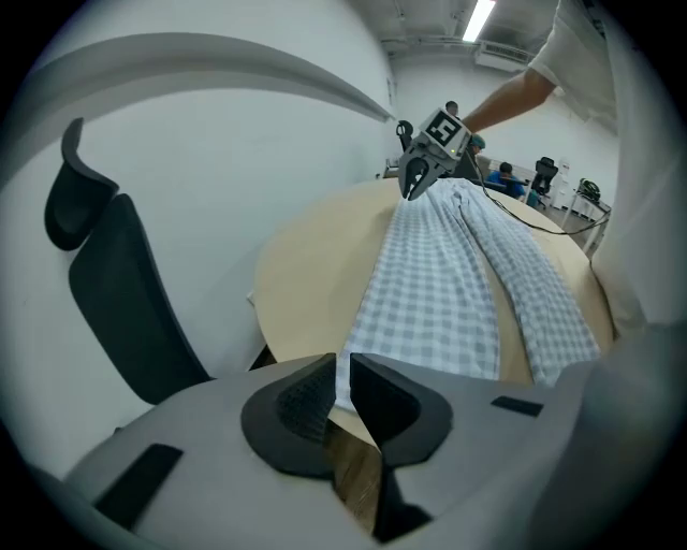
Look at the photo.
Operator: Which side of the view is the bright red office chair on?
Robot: The office chair close by on the left is black, not red.
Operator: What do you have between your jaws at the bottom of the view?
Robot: The edge of the checkered fabric
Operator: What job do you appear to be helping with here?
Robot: It looks like a pair of checkered pants is being laid out or folded on a table using two grippers.
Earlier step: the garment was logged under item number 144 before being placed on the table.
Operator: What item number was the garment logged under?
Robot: Item number 144
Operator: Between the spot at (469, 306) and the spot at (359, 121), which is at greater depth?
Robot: spot at (359, 121)
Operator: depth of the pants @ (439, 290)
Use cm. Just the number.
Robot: 21.0
